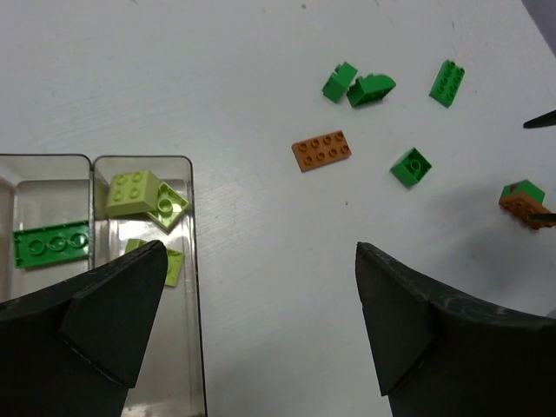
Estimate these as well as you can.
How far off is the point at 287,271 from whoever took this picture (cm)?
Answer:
I'd say 35 centimeters.
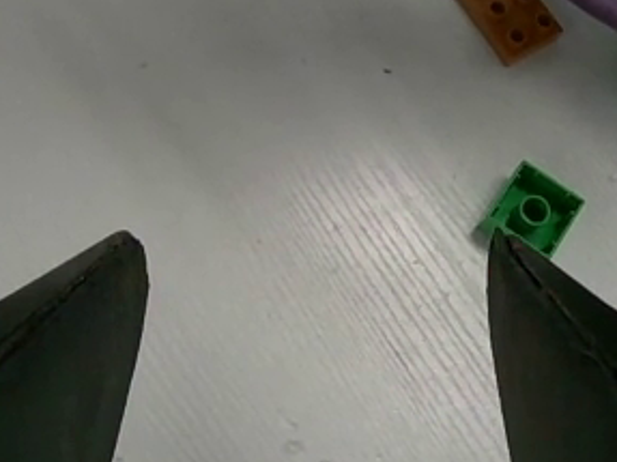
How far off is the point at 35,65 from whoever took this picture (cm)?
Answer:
I'd say 38 centimeters.
